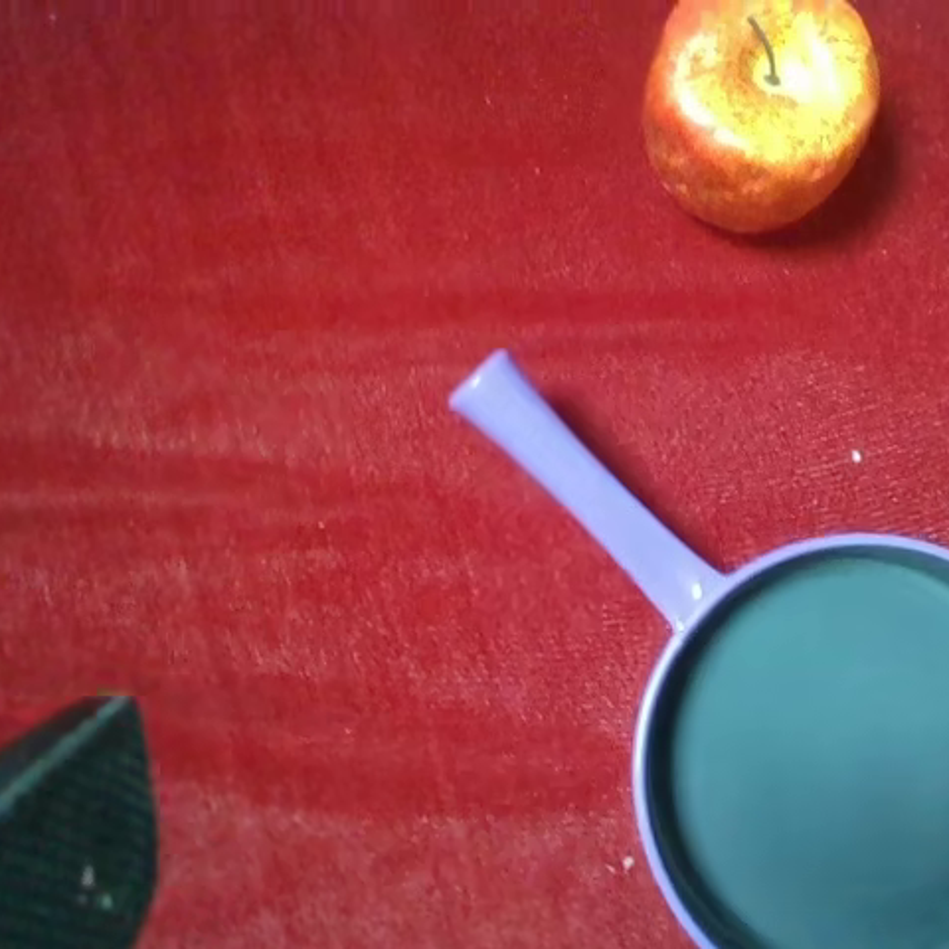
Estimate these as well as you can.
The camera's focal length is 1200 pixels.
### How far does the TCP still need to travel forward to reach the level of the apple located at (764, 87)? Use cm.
28.2 cm

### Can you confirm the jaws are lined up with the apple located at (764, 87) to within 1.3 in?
no

